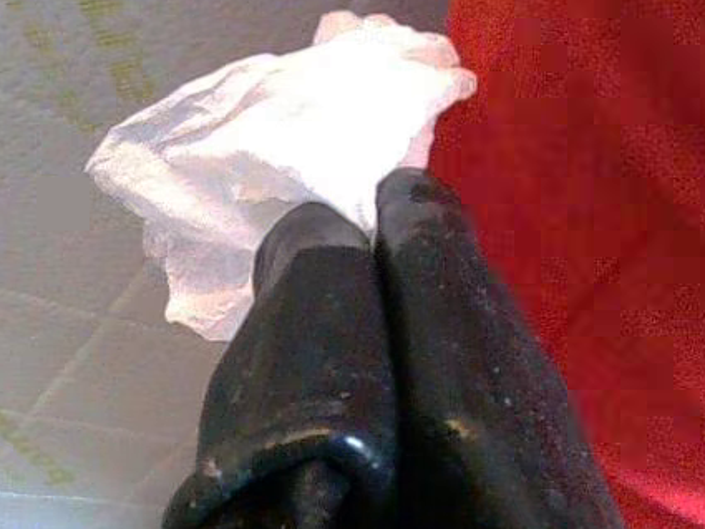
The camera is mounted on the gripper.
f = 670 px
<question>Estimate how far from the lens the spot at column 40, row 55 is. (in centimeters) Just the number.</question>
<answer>22.3</answer>
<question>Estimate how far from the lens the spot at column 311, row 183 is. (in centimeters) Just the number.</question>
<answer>8.9</answer>
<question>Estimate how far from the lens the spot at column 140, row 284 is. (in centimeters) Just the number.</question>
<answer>31.0</answer>
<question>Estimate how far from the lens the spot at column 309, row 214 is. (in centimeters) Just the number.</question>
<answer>8.5</answer>
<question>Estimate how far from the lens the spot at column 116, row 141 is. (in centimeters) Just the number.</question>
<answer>10.5</answer>
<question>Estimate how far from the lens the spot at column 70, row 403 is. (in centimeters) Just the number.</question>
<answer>37.2</answer>
